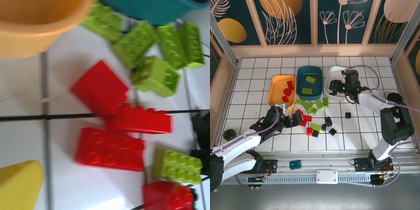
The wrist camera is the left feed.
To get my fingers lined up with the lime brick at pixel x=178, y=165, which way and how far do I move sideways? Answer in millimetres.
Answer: right 59 mm
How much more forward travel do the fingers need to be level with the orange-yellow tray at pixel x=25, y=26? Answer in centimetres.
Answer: 2.5 cm
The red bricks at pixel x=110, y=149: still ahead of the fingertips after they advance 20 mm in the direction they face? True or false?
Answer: true
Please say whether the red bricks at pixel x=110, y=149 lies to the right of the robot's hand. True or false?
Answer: false
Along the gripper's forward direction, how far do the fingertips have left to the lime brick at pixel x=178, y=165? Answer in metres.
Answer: 0.077 m
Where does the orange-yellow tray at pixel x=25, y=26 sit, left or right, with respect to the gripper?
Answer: left
